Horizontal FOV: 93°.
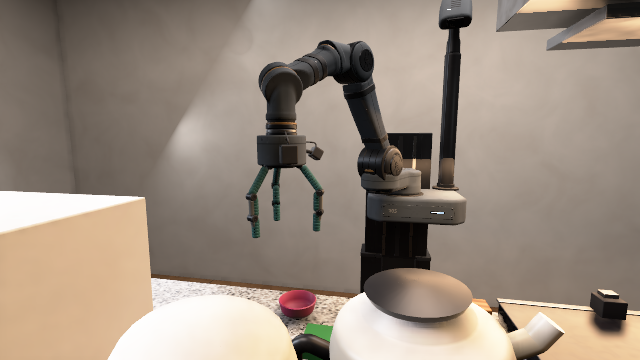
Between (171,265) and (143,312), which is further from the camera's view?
(171,265)

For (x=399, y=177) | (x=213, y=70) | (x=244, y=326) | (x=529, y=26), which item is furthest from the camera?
(x=213, y=70)

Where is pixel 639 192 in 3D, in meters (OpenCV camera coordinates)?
(2.213, 0.087, 2.128)

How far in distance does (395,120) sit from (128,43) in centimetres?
243.0

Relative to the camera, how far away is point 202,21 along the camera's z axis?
2.571 meters

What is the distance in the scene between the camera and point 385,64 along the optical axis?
233.8 centimetres

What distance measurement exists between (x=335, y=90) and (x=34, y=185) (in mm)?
2728

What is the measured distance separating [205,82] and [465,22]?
7.304ft

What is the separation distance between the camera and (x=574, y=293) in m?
2.289

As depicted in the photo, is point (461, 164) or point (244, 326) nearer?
point (244, 326)

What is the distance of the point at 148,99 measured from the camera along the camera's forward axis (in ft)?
9.054

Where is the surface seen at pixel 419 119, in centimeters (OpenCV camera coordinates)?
(75.9, -46.1, 234.2)

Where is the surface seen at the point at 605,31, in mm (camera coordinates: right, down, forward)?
(446, -232, 479)

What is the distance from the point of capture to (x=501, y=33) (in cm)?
216.5

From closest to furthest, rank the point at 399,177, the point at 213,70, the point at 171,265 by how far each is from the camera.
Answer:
the point at 399,177 → the point at 213,70 → the point at 171,265

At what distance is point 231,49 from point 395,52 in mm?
1333

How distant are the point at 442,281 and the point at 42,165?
3550 millimetres

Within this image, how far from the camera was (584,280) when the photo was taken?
226.5 centimetres

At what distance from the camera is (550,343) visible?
0.977ft

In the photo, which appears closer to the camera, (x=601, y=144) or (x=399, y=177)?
(x=399, y=177)

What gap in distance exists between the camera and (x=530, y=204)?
2.269m

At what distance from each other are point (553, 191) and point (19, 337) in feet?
9.096

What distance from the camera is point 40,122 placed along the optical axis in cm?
270.8
